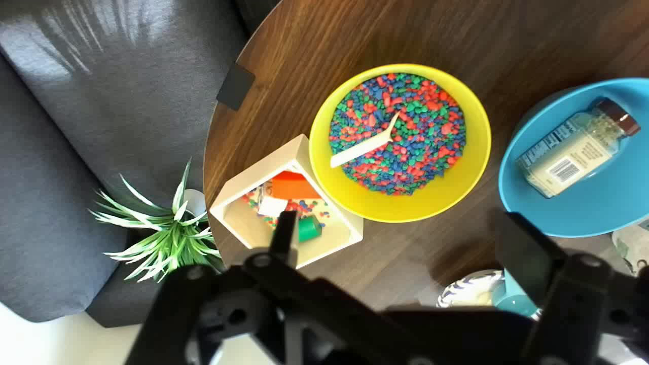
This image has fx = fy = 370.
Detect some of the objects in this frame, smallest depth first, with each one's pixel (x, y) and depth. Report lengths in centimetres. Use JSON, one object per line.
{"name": "white plastic spoon", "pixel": [370, 144], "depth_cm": 33.3}
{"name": "spice jar", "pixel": [586, 140], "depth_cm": 36.1}
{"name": "blue bowl", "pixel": [616, 197], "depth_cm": 40.4}
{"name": "yellow bowl", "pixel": [440, 194], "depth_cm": 41.0}
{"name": "orange plastic object", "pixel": [286, 185], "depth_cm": 43.7}
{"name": "white box", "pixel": [344, 228], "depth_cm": 47.8}
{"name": "gray sofa", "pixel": [93, 92], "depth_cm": 116.0}
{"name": "green potted plant", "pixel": [182, 236], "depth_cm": 119.3}

